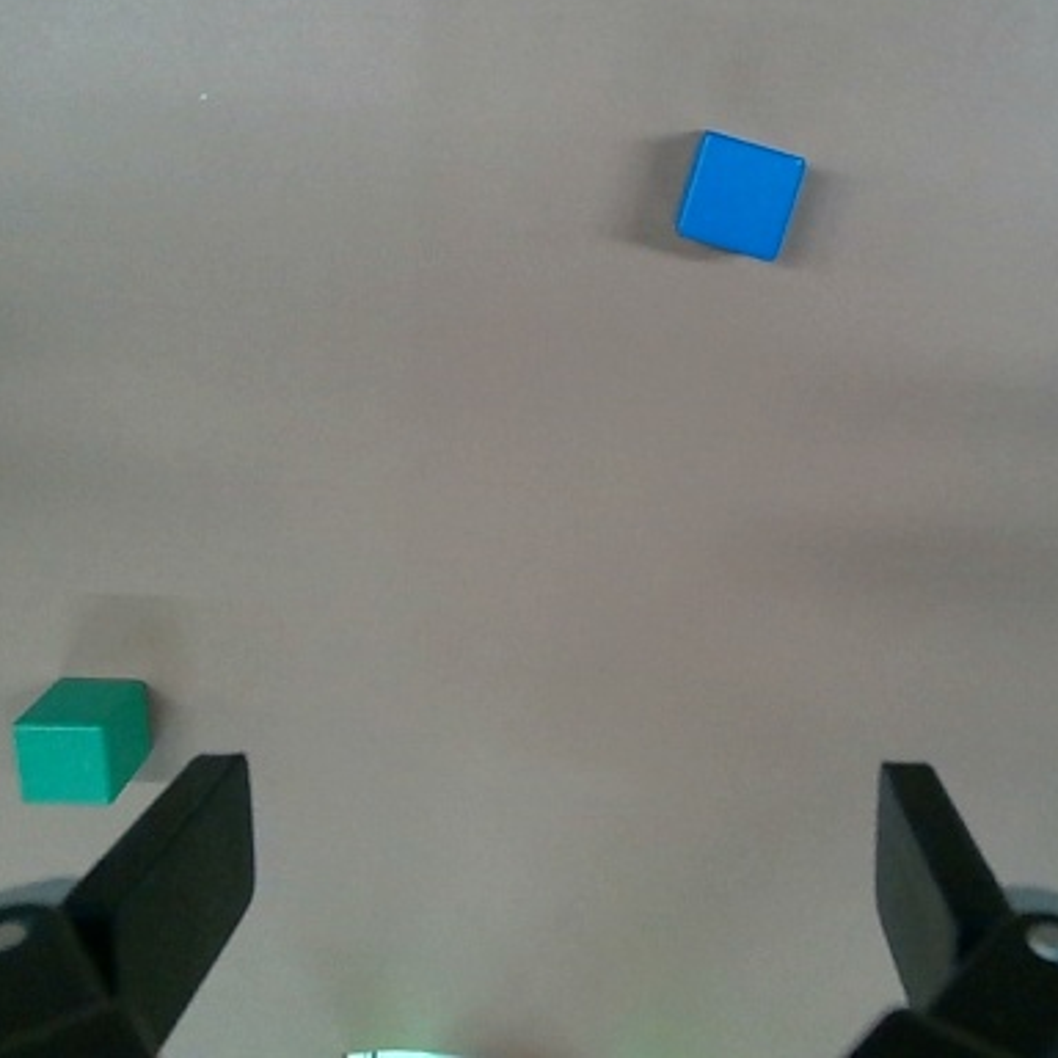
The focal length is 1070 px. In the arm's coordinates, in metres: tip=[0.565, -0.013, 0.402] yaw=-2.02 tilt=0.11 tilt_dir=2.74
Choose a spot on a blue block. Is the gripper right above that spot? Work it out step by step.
Blue block: pixel (739, 196)
Going straight down, the gripper lands at: (613, 341)
Gap right in the picture ≈ 0.061 m
Gap up in the picture ≈ 0.077 m
Picture right, in the arm's axes = (cos(yaw), sin(yaw)) = (cos(-2.02), sin(-2.02)) = (-0.434, -0.901)
Picture up, in the arm's axes = (-sin(yaw), cos(yaw)) = (0.901, -0.434)
Move = gap right · picture right + gap up · picture up = 0.061 · (-0.434, -0.901) + 0.077 · (0.901, -0.434) = (0.043, -0.088) m
New position = tip + move = (0.565, -0.013) + (0.043, -0.088) = (0.608, -0.101) m
Distance to move = √(0.043² + (-0.088)²) = 0.098 m
Lined up (within 0.02 m)? 0.098 ≥ 0.02, so no
